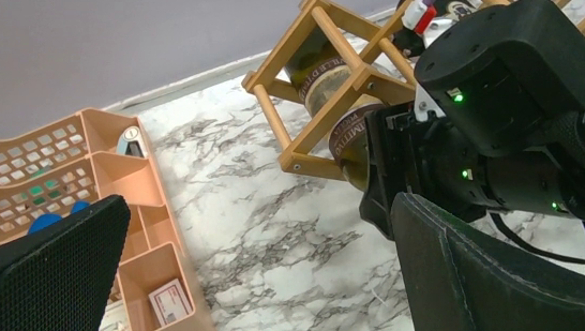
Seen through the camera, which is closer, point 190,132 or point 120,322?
point 120,322

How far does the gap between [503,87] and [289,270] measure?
378mm

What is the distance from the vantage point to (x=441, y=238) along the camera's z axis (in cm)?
11.0

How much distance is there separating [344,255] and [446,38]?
342 mm

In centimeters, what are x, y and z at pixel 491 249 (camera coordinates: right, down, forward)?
(4.1, 1.7, 9.8)

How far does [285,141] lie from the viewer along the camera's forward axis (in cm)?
44.5

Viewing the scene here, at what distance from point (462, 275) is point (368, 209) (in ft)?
1.036

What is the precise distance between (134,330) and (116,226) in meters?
0.346

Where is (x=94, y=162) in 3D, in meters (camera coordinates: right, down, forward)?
(-0.243, -0.004, 0.563)

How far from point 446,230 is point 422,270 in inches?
0.72

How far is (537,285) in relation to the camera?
0.078 metres

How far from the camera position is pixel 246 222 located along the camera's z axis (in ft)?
1.925

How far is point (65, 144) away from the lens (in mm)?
637

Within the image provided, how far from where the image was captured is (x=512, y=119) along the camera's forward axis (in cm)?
22.7

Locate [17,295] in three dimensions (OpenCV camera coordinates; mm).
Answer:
(-51, 24, 85)

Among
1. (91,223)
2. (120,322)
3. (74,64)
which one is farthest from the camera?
(74,64)

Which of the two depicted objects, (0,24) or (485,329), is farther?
(0,24)

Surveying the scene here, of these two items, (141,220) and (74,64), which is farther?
(74,64)

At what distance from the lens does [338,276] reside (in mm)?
535

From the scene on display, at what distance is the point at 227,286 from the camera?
0.542 metres

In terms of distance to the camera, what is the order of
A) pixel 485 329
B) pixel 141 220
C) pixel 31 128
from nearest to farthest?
1. pixel 485 329
2. pixel 141 220
3. pixel 31 128

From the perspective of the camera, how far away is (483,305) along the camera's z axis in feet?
0.295

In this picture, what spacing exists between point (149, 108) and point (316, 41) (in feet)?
1.127
